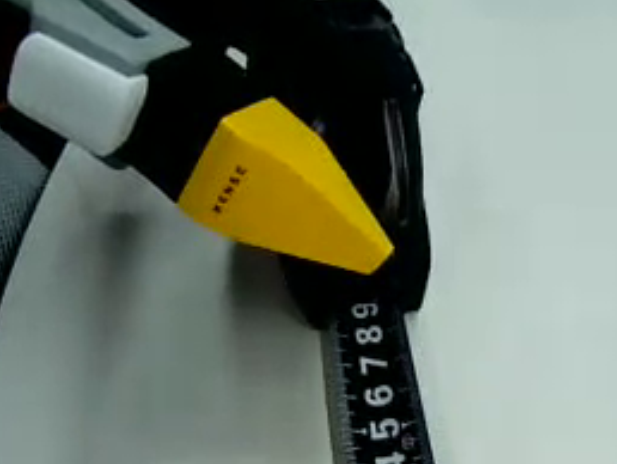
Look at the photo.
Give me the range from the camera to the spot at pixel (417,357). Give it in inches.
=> 5.9 inches
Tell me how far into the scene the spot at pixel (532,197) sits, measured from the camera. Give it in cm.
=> 18.6 centimeters
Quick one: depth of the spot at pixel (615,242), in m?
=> 0.164 meters
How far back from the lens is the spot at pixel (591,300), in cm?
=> 15.0 centimeters
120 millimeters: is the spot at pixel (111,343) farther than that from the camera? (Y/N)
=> Y
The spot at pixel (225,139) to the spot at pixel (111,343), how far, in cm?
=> 10.6 centimeters
